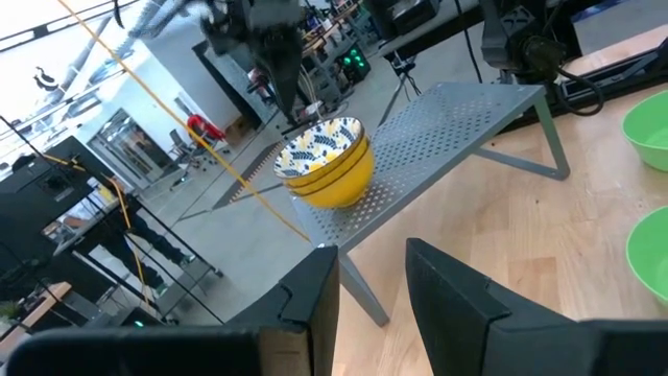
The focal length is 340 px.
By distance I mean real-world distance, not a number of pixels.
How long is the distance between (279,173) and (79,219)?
2.38m

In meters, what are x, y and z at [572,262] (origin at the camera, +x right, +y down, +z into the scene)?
(0.241, 0.073, 0.342)

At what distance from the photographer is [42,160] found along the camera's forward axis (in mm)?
2061

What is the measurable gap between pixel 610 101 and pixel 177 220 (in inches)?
199.67

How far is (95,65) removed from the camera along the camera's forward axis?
161.96 inches

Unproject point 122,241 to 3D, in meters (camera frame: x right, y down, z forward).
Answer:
(-1.499, 0.352, 2.345)

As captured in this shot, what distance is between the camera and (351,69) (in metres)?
4.16

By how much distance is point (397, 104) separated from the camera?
9.981ft

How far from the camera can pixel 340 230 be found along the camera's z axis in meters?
0.39

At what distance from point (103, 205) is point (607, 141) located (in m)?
2.62

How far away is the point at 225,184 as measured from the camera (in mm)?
4571

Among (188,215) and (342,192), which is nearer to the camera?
(342,192)

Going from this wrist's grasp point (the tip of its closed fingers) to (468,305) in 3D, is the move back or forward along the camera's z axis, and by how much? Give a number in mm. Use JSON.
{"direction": "back", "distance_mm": 46}

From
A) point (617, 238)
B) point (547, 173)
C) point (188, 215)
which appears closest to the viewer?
point (617, 238)

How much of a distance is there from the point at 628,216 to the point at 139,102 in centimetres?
516.7

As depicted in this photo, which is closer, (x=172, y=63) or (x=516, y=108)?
(x=516, y=108)

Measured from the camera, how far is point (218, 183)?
4698 millimetres

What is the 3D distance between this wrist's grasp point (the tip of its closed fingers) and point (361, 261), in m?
0.45

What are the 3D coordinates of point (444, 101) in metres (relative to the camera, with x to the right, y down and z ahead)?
(0.155, -0.129, 0.487)

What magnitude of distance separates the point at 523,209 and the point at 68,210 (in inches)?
101.50

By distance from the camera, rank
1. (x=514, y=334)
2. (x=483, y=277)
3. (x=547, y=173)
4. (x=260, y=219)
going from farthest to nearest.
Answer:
(x=260, y=219)
(x=547, y=173)
(x=483, y=277)
(x=514, y=334)

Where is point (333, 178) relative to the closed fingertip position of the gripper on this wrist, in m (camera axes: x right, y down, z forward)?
(-0.014, -0.033, 0.254)

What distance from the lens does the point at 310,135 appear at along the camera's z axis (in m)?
0.46

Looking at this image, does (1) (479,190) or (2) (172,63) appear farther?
(2) (172,63)

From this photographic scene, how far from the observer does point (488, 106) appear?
0.40 metres

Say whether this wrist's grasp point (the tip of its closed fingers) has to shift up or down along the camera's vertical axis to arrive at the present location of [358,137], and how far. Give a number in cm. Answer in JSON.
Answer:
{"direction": "up", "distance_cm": 7.9}

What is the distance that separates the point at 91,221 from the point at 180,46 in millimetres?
3397
